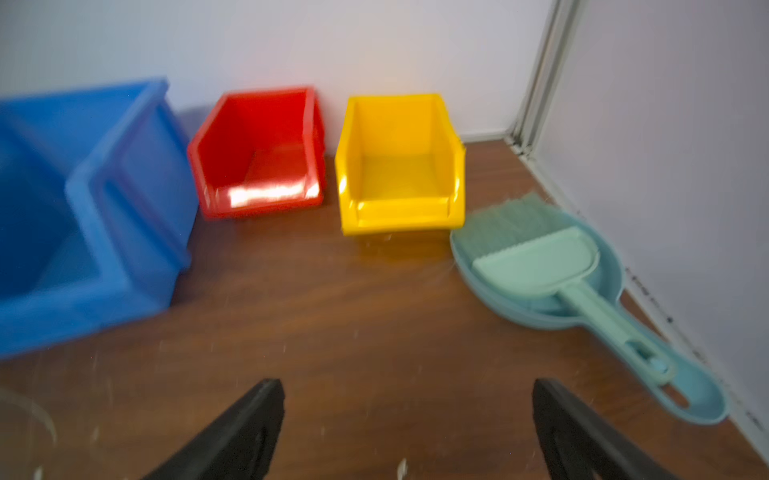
distance camera to the yellow bin located at (401, 149) = 16 inches
the yellow bin located at (401, 149) real width = 5 inches
farther object (the blue plastic bin located at (100, 197) | the red bin located at (257, 145)) = the red bin
Euclidean distance the red bin located at (257, 145) to the yellow bin located at (401, 149) = 9 inches
